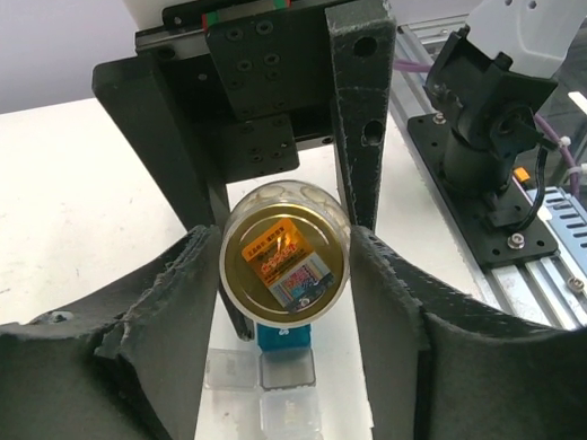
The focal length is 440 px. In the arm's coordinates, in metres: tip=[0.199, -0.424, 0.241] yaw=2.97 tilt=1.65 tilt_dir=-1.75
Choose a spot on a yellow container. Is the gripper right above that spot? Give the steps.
Yellow container: pixel (294, 216)
Spot straight below the gripper: (282, 237)
Gap right in the image ≈ 0.005 m
Gap up in the image ≈ -0.002 m
Image right, in the arm's axes = (cos(yaw), sin(yaw)) = (cos(2.97), sin(2.97)) = (-0.985, 0.171)
Image up, in the arm's axes = (-sin(yaw), cos(yaw)) = (-0.171, -0.985)
Move = gap right × image right + gap up × image up = 0.005 × (-0.985, 0.171) + (-0.002) × (-0.171, -0.985) = (-0.005, 0.003) m
Goal = tip + move = (0.199, -0.424) + (-0.005, 0.003) = (0.194, -0.421) m
Length of the move = √((-0.005)² + 0.003²) = 0.006 m
Lined up (within 0.02 m)? 0.006 < 0.02, so yes
